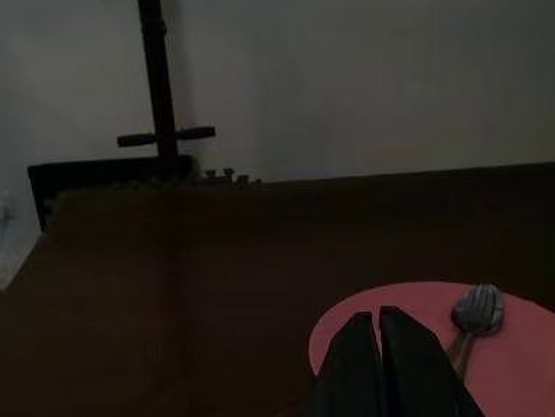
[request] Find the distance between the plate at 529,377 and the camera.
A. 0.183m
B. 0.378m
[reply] B
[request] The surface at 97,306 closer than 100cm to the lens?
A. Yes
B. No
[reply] A
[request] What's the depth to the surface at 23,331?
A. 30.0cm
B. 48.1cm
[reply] B
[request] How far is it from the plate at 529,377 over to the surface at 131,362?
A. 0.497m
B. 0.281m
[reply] B
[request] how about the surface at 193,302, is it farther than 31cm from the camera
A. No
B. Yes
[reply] B
